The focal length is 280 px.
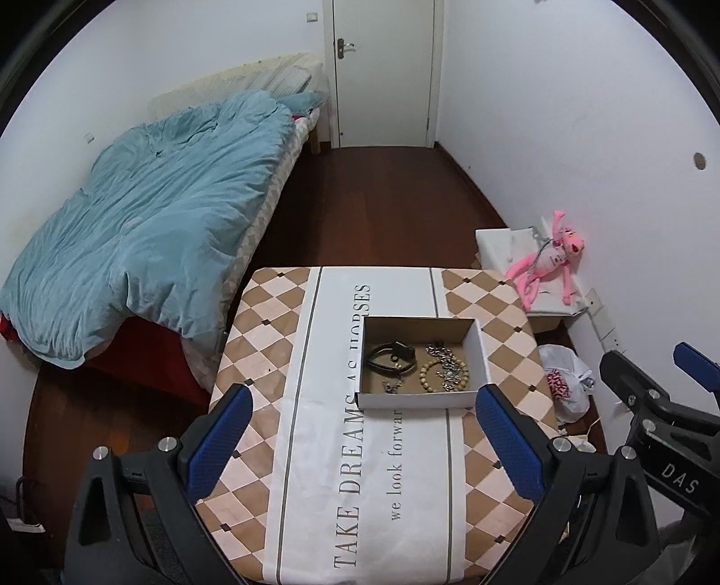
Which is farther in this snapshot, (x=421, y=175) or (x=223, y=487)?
(x=421, y=175)

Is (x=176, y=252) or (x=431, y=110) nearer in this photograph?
(x=176, y=252)

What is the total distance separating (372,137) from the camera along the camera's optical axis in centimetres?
213.9

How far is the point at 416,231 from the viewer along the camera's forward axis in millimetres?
1395

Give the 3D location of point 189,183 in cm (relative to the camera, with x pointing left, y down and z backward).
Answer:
(52.9, -37.4, -66.5)

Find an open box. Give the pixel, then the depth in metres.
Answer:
(420, 401), 0.349 metres

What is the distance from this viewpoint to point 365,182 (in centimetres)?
174.8

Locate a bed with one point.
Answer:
(148, 225)

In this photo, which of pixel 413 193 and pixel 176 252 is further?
pixel 413 193

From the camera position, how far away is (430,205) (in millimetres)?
1557

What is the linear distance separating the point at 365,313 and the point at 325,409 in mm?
187

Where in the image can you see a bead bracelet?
(431, 375)

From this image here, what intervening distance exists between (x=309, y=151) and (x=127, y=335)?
2224 millimetres

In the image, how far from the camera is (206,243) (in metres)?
0.463

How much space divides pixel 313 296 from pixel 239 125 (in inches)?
43.28

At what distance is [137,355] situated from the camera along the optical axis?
51.5cm

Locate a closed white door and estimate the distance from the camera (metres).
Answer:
[383, 72], 1.633 metres

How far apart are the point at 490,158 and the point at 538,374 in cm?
142.3

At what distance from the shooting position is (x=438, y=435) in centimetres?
35.9

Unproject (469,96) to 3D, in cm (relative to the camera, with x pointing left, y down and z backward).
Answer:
(-71.2, -139.7, -134.2)

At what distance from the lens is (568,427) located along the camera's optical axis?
0.701 meters

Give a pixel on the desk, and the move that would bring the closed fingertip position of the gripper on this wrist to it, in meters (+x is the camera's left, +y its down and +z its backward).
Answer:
(278, 373), offset (0.134, 0.074, -0.293)

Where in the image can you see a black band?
(386,357)
